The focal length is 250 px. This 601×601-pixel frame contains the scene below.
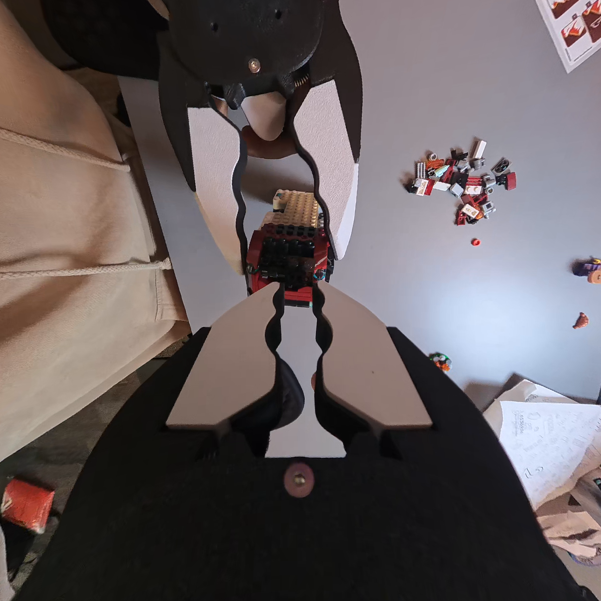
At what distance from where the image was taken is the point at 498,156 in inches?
10.75

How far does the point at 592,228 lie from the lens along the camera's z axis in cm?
29.1

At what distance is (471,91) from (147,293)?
0.42 m

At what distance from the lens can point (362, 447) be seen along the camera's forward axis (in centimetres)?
5.8

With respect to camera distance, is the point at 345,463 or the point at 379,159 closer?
the point at 345,463

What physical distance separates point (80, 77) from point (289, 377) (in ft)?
1.45

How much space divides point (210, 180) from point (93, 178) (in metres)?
0.19

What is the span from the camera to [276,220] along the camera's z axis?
20.4cm

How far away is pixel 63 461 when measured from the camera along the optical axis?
160.3cm

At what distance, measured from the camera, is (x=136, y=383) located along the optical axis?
4.473 ft

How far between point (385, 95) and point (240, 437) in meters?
0.33

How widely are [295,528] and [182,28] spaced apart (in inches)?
7.54

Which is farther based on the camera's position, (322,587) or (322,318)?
(322,318)

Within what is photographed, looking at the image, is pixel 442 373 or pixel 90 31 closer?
pixel 442 373

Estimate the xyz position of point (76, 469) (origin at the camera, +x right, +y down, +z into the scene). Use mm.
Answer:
(-1430, 1082, 1621)

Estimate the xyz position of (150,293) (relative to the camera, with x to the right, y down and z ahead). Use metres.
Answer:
(-0.194, -0.009, 0.328)

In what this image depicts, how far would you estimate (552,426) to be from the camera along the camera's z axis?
34.8 cm

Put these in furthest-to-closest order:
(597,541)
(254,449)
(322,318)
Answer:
(597,541), (254,449), (322,318)

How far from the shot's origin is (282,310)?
12.1 centimetres

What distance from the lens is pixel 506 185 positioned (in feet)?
0.92

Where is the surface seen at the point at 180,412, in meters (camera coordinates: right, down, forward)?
(-0.031, 0.029, 0.066)

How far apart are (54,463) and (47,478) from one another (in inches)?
6.98

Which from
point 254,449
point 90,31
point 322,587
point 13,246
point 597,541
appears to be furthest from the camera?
point 597,541
